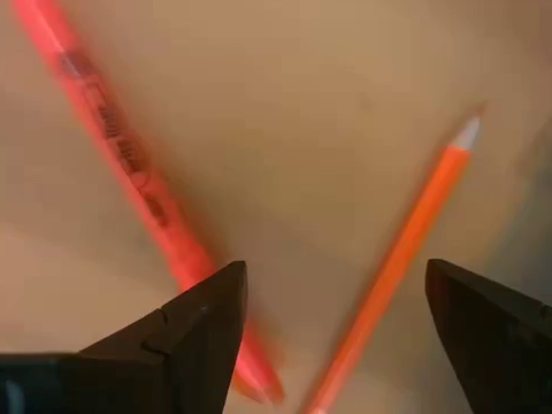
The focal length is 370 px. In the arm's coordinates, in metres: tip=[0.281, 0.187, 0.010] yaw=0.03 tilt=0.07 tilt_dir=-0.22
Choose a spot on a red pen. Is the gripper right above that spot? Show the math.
Red pen: at (115, 145)
Spot straight below the gripper: (328, 245)
Gap right in the picture ≈ -0.062 m
Gap up in the picture ≈ 0.036 m
Picture right, in the arm's axes = (cos(yaw), sin(yaw)) = (cos(0.03), sin(0.03)) = (1.000, 0.030)
Picture up, in the arm's axes = (-sin(yaw), cos(yaw)) = (-0.030, 1.000)
Move = gap right · picture right + gap up · picture up = -0.062 · (1.000, 0.030) + 0.036 · (-0.030, 1.000) = (-0.063, 0.034) m
Target = tip + move = (0.281, 0.187) + (-0.063, 0.034) = (0.218, 0.221) m
Distance to move = √((-0.063)² + 0.034²) = 0.072 m
Lined up (within 0.02 m)? 0.072 ≥ 0.02, so no
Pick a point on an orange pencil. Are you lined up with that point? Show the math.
Orange pencil: at (406, 248)
Spot straight below the gripper: (328, 245)
Gap right in the picture ≈ 0.027 m
Gap up in the picture ≈ -0.002 m
Picture right, in the arm's axes = (cos(yaw), sin(yaw)) = (cos(0.03), sin(0.03)) = (1.000, 0.030)
Picture up, in the arm's axes = (-sin(yaw), cos(yaw)) = (-0.030, 1.000)
Move = gap right · picture right + gap up · picture up = 0.027 · (1.000, 0.030) + (-0.002) · (-0.030, 1.000) = (0.027, -0.001) m
Target = tip + move = (0.281, 0.187) + (0.027, -0.001) = (0.308, 0.186) m
Distance to move = √(0.027² + (-0.001)²) = 0.027 m
Lined up (within 0.02 m)? 0.027 ≥ 0.02, so no
